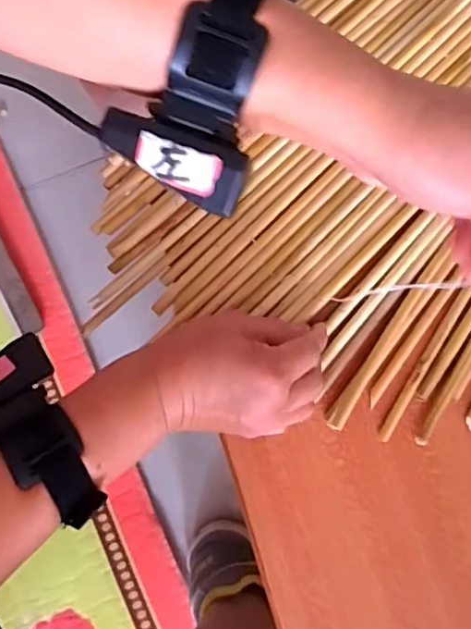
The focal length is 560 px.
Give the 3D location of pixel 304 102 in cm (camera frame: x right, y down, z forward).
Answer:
(2.9, -9.0, 22.7)

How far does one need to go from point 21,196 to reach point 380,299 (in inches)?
18.27

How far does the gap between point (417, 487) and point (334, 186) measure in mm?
230

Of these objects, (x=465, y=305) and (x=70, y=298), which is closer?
(x=465, y=305)

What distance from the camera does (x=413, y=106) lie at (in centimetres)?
22.4

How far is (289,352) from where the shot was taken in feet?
1.224

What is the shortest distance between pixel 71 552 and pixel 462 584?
41.4cm

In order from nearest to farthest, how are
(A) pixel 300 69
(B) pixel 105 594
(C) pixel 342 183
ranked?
(A) pixel 300 69, (C) pixel 342 183, (B) pixel 105 594

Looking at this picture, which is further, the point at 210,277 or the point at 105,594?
the point at 105,594

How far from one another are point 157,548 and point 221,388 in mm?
383

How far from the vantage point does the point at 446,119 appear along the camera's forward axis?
0.730ft

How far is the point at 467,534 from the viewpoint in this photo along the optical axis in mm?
439

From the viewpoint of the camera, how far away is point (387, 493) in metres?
0.443

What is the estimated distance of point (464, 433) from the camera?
1.450 feet

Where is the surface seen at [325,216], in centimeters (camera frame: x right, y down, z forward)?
(6.9, -7.6, 42.4)

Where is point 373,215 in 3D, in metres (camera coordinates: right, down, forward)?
(0.106, -0.077, 0.422)

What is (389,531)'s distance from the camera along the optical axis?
0.442m

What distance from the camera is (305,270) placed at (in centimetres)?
42.6

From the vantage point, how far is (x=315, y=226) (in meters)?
0.425

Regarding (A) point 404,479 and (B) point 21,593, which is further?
(B) point 21,593

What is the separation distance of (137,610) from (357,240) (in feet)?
1.560

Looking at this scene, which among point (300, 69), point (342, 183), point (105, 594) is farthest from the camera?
point (105, 594)

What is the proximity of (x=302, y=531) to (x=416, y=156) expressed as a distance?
1.013ft
